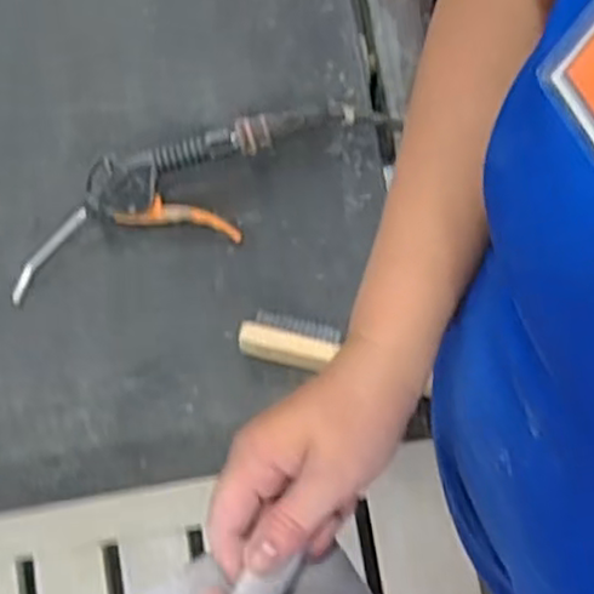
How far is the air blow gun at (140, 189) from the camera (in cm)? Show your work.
Edges: (10, 293), (353, 106)
Actual size: about 32.0 cm
Size in the image = sqrt((353 - 10)^2 + (293 - 106)^2) = 391 px
Focal length: about 850 px
Depth = focal length * actual size / size in the image = 850 * 32.0 / 391 = 69.6 cm
